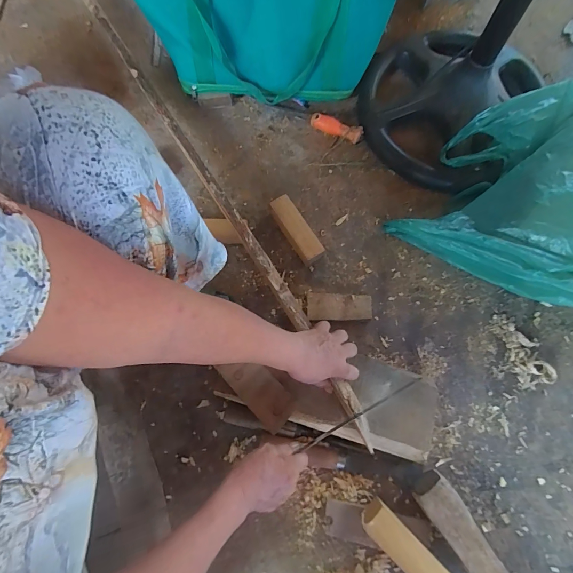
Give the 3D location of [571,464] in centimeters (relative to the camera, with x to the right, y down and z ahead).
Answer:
(46.7, 29.1, 54.1)

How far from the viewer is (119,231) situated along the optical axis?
238 millimetres

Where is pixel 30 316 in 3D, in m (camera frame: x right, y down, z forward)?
(-0.126, 0.015, 0.162)

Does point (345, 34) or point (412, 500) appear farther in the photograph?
point (345, 34)

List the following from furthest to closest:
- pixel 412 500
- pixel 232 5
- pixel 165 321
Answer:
pixel 232 5, pixel 412 500, pixel 165 321

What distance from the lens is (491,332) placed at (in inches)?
23.46

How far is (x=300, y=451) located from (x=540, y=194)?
1.845ft

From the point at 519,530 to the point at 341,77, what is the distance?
879mm

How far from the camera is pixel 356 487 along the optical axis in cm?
53.0

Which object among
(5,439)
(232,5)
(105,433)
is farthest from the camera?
(232,5)

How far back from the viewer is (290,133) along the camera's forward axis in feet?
2.35

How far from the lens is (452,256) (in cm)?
60.5

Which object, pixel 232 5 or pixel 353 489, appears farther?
pixel 232 5

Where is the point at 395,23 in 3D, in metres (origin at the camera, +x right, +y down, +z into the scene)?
(0.274, -0.661, 0.829)

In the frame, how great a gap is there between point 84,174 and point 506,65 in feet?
3.00

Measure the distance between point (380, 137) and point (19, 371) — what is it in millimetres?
702

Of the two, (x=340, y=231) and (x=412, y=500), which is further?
(x=340, y=231)

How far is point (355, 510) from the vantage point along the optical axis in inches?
20.22

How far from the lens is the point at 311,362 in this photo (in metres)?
0.44

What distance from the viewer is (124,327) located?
0.21 m

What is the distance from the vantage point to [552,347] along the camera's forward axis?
59.2cm

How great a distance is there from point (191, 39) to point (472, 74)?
53.4 cm

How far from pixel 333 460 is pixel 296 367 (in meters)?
0.20
